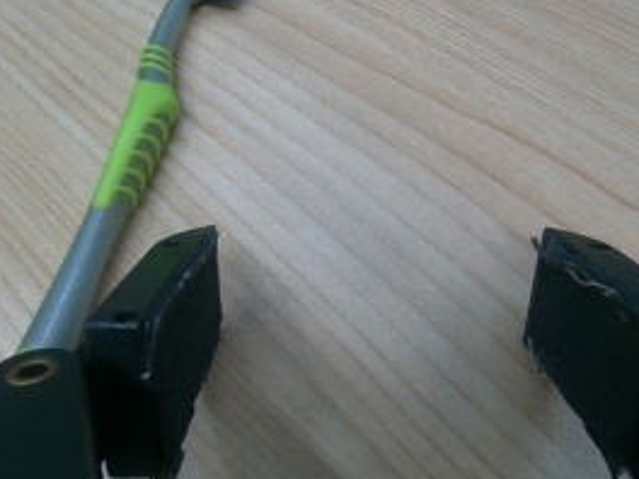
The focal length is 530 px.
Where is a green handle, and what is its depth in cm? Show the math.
Position in the image: (156, 107)
Edge pixels: (123, 126), (168, 142)
Apparent span = √((168 - 123)² + (142 - 126)²) = 48 px
True span ≈ 1.1 cm
Depth = focal length · true span / apparent span = 530 · 1.1 / 48 = 12.1 cm
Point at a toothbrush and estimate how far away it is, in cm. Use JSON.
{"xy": [54, 322], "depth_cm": 9.6}
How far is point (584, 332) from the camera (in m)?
0.076
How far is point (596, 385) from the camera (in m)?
0.073
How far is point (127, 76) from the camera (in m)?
0.142
